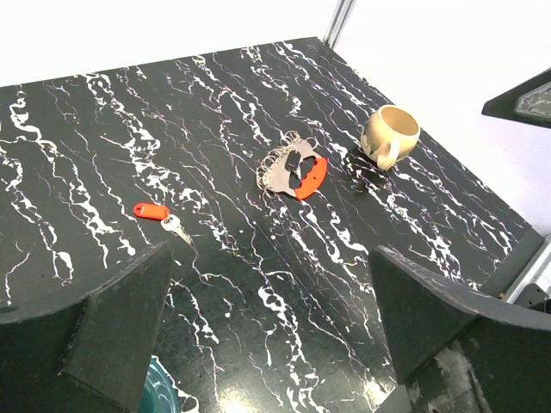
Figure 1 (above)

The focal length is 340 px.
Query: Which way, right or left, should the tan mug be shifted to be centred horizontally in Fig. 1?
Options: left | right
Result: left
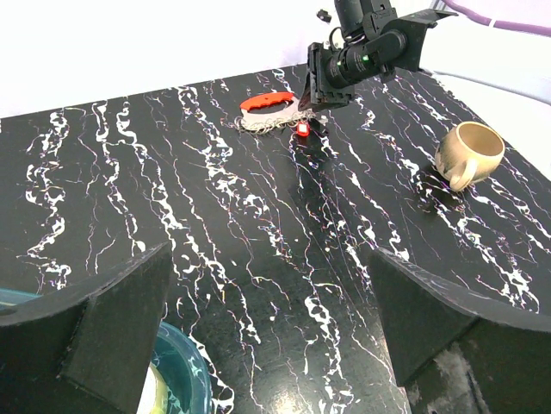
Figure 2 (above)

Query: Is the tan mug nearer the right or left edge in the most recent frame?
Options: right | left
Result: right
